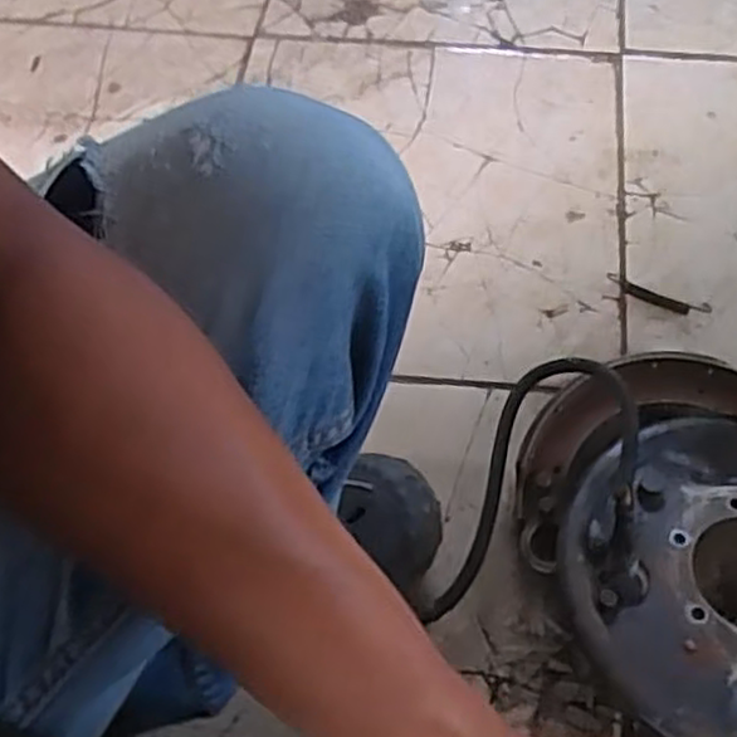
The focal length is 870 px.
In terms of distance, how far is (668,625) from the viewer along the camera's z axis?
1.891 feet

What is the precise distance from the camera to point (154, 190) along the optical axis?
32.3 cm

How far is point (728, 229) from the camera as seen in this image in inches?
30.25

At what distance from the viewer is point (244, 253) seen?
315 mm

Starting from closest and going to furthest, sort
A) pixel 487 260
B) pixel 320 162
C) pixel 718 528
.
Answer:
pixel 320 162 → pixel 718 528 → pixel 487 260

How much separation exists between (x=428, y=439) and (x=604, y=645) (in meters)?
0.22

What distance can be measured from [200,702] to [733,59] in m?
0.78

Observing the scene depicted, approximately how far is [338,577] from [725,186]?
2.147ft

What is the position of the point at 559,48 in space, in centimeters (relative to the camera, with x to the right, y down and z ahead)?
(21.0, -35.4, 90.2)

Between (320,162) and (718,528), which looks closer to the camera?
(320,162)

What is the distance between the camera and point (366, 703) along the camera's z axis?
0.909 ft

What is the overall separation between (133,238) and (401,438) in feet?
1.41

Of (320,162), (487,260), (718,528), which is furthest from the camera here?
(487,260)

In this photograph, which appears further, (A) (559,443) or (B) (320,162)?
(A) (559,443)

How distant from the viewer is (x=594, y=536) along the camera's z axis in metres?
0.63

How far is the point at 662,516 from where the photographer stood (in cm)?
63.5

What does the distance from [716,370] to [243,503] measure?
0.52 m

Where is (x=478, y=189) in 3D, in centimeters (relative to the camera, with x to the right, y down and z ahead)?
(11.1, -17.9, 83.4)

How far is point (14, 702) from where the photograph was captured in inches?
14.08

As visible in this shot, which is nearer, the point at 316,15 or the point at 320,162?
the point at 320,162

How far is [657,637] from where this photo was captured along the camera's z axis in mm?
573

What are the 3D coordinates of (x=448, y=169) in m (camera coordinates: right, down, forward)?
(0.082, -0.201, 0.847)

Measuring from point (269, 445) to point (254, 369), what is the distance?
0.130 feet
